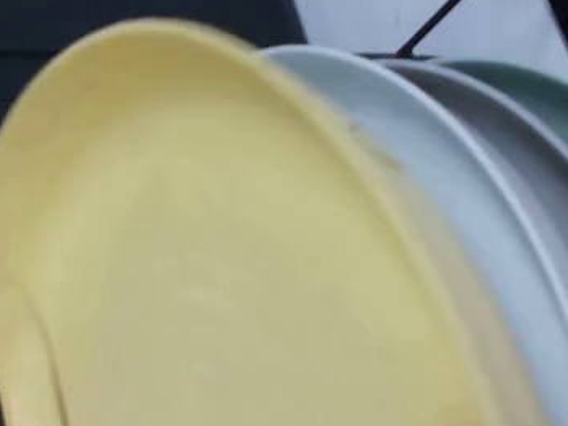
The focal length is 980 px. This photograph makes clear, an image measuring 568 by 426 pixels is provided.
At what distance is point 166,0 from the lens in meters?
0.416

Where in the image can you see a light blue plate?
(474,213)

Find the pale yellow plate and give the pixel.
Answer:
(199, 360)

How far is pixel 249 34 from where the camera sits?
428mm

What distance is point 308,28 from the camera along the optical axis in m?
0.452

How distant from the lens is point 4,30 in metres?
0.375

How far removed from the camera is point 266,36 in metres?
0.433

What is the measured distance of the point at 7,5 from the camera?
1.247 ft
